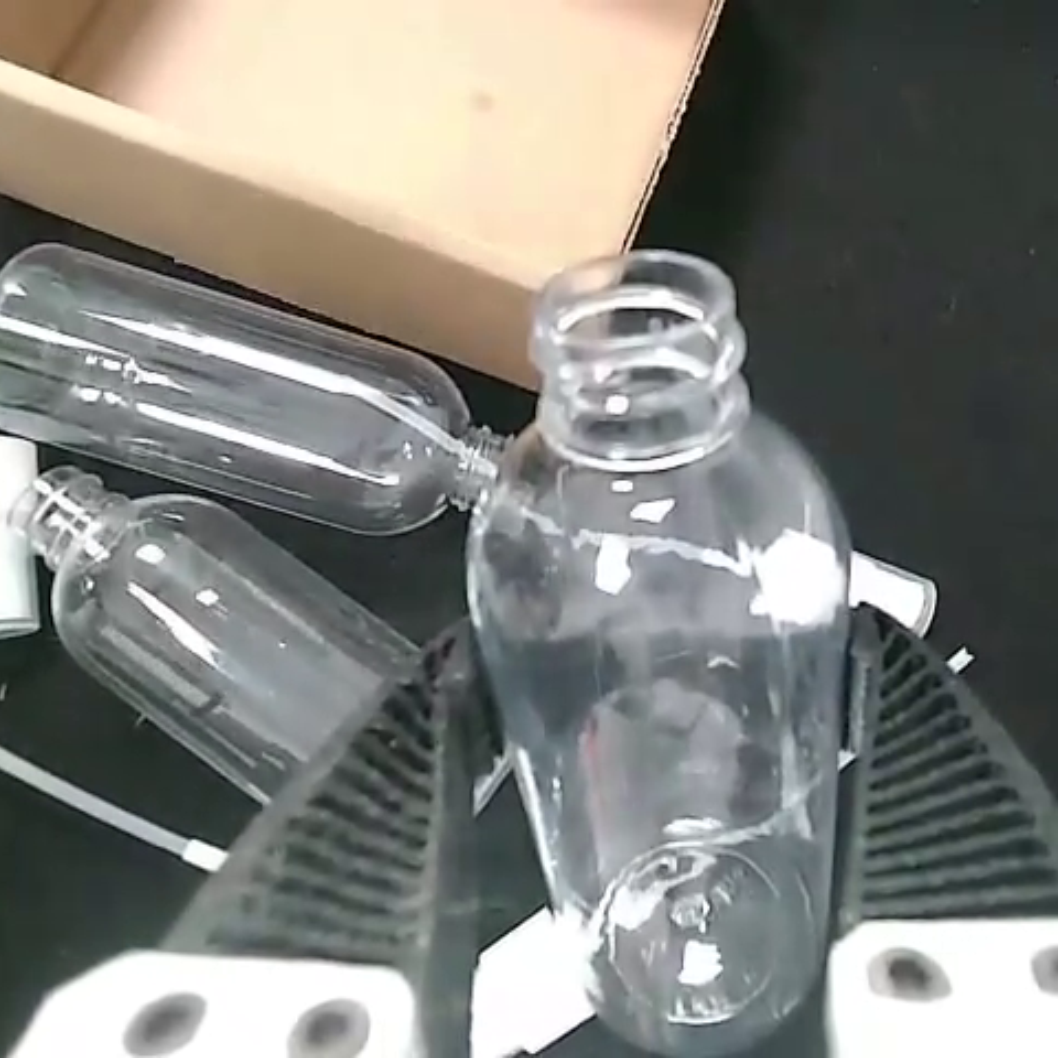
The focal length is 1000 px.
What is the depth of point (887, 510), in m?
0.266
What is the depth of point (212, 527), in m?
0.213
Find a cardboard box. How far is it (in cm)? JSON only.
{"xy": [378, 133], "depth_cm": 27.7}
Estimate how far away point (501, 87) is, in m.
0.289
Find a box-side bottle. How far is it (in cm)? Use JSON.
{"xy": [223, 389], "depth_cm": 21.6}
